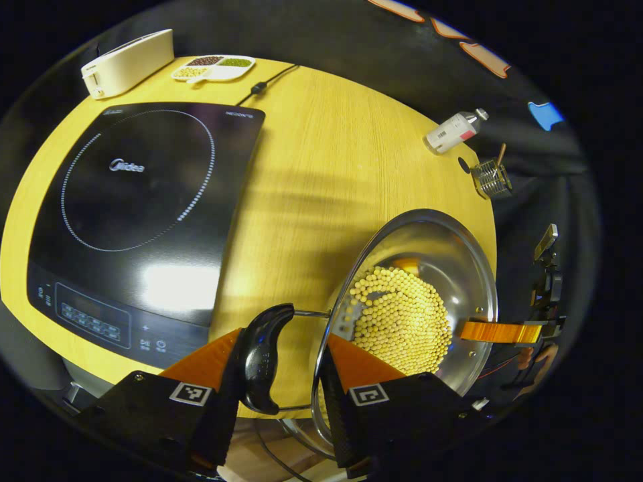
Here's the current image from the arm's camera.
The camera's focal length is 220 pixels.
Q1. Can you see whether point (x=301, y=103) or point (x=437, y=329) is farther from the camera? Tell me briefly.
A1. Point (x=301, y=103) is the more distant one.

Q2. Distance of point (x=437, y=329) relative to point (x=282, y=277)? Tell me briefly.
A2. Around 0.216 meters.

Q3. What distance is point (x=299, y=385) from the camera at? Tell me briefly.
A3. I'd estimate 0.215 meters.

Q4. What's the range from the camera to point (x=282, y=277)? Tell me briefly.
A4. Looks like 0.236 meters.

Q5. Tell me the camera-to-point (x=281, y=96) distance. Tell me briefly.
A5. Around 0.292 meters.

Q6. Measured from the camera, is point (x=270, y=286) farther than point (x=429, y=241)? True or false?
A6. true

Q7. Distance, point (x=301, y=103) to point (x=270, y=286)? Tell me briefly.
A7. About 0.341 meters.

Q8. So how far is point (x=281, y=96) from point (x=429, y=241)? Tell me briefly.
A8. It comes to 0.348 meters.

